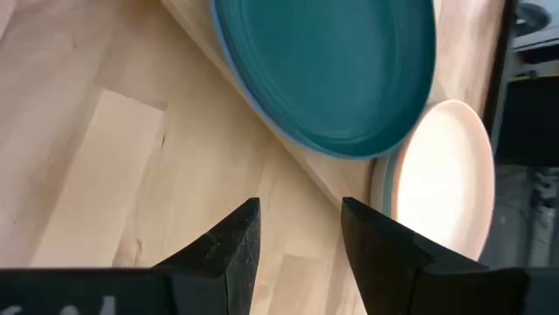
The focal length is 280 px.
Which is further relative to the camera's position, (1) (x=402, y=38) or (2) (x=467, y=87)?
(2) (x=467, y=87)

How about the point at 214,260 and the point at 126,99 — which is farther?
the point at 126,99

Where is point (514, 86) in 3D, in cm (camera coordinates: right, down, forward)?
(168.5, -52.3, 200.1)

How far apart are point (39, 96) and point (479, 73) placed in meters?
0.576

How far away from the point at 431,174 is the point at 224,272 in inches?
11.23

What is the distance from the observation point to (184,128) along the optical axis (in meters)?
0.212

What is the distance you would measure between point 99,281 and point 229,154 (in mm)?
200

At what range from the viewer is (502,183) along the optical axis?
220.0 cm

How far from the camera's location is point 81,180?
0.177m

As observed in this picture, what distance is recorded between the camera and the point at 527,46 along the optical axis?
2228 mm

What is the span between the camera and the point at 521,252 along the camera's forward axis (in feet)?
7.809

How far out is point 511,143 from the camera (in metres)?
1.925

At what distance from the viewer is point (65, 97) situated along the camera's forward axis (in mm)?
172

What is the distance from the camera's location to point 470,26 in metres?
0.447

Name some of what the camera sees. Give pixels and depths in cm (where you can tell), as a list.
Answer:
- shelf (288, 153)
- light blue plate (325, 68): 20.0 cm

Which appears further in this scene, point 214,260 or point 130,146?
point 130,146

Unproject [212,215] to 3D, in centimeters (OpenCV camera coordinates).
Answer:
(-5.3, 4.5, 22.5)

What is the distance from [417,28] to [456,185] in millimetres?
179
